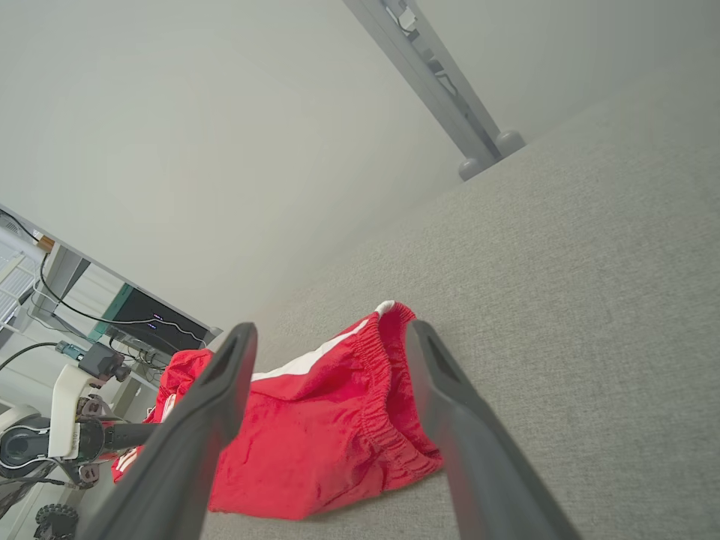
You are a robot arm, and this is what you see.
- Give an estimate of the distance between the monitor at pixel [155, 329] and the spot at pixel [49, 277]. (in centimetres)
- About 48.4 centimetres, straight-line.
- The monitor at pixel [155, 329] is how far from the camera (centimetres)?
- It's 151.0 centimetres away.
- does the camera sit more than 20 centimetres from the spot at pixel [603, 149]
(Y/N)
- Y
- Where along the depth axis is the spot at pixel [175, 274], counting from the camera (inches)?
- Estimated at 40.0 inches.
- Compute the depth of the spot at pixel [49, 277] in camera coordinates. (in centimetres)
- That's 111.1 centimetres.
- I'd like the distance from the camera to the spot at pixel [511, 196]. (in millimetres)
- It's about 337 millimetres away.
